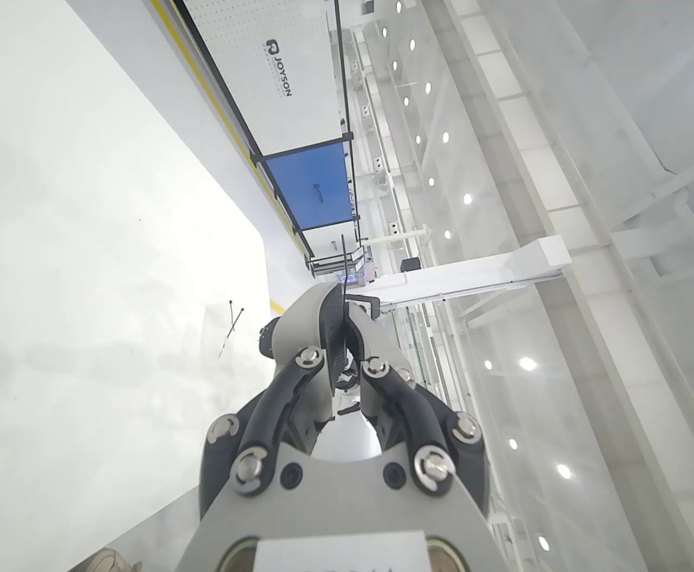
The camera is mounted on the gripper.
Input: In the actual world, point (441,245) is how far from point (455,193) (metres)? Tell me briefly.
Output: It's about 1.0 metres.
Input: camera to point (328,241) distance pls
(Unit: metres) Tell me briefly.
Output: It's 4.2 metres away.
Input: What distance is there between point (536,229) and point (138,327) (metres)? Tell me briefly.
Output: About 3.8 metres, straight-line.
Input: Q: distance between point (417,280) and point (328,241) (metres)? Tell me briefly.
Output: About 1.7 metres apart.
